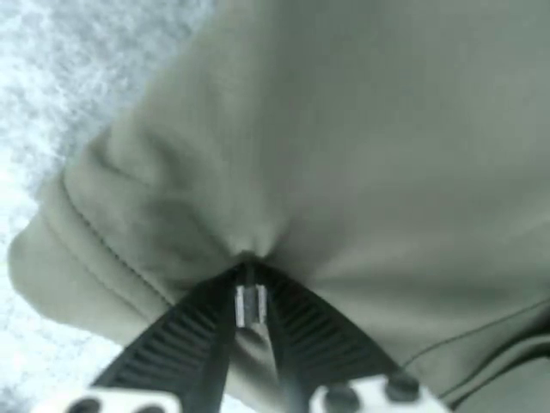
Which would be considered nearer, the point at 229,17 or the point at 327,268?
the point at 229,17

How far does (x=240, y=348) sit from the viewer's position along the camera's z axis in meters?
0.13

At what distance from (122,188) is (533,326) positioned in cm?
14.7

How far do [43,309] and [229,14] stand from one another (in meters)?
0.10

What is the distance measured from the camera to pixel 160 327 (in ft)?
0.32

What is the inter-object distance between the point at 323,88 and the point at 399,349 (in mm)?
98

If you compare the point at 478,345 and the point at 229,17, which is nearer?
the point at 229,17

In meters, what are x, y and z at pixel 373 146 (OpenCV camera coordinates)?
(0.025, -0.016, 0.099)

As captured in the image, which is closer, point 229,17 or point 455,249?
point 229,17

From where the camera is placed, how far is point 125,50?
0.09 m

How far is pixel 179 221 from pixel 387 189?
2.25 inches

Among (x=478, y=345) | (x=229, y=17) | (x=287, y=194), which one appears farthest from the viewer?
(x=478, y=345)

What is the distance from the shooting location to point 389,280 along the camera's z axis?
122 millimetres

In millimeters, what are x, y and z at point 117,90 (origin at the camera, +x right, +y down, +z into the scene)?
(-37, -27, 92)

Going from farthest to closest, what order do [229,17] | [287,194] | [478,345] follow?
[478,345] → [287,194] → [229,17]

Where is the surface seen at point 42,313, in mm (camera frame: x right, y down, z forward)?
(-67, 31, 113)

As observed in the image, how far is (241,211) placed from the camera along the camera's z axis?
105 mm

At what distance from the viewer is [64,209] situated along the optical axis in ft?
0.32

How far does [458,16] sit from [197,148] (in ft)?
0.22

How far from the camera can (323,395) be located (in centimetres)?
7.5

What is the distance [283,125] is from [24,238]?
7.5 centimetres

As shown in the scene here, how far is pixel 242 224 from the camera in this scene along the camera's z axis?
10.7 cm

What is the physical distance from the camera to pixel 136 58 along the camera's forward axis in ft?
0.29
